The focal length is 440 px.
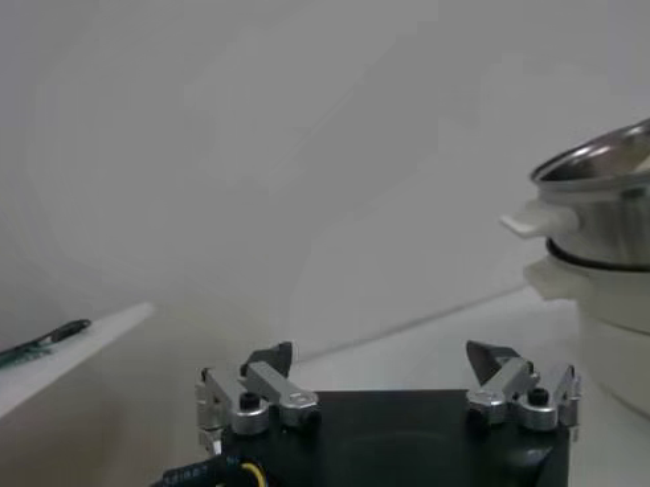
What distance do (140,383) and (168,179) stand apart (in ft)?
1.255

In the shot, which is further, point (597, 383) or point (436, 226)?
point (436, 226)

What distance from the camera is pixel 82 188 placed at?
29.98 inches

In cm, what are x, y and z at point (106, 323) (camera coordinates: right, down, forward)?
(-31.5, 11.6, 64.9)

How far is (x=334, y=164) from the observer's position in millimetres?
704

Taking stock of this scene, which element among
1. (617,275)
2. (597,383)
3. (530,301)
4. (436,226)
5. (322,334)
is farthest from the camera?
(322,334)

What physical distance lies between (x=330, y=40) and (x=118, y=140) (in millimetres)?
380

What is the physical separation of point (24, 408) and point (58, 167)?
18.72 inches

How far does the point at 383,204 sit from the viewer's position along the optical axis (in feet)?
2.322

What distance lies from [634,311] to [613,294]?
0.019 meters

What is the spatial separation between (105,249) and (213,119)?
0.298 metres

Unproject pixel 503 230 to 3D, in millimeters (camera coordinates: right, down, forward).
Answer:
(292, -20, 694)

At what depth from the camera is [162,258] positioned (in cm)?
77.0

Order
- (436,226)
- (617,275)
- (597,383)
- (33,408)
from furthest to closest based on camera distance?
1. (33,408)
2. (436,226)
3. (597,383)
4. (617,275)

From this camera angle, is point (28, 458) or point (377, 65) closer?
point (377, 65)

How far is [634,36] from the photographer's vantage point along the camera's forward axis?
2.025 feet

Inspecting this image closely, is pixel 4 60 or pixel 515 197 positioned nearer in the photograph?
pixel 515 197

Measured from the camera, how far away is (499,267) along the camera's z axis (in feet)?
2.314

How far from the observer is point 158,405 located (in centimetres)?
82.9

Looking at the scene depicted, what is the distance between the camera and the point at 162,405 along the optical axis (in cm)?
82.8

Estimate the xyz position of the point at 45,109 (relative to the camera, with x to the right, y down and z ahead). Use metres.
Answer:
(-0.454, -0.219, 0.742)

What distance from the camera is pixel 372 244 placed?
2.370 ft

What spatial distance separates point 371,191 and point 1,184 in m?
0.629
